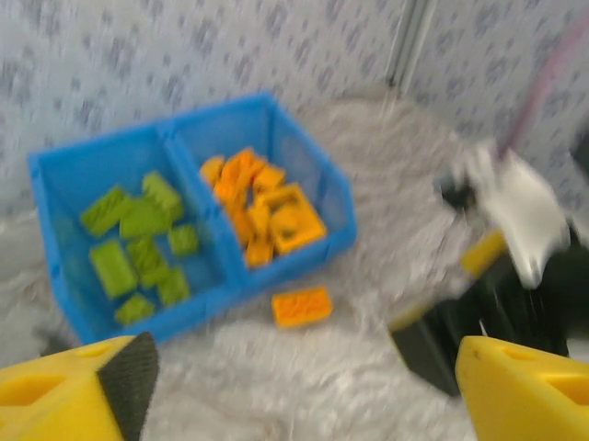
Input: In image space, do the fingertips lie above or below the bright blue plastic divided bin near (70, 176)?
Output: below
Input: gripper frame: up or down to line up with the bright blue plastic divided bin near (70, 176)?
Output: down
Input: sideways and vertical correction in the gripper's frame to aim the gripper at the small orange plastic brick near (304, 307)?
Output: right by 0.2 cm and down by 19.5 cm
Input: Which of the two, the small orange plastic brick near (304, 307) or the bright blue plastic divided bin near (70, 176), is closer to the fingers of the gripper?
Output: the small orange plastic brick
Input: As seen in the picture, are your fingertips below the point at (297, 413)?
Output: no
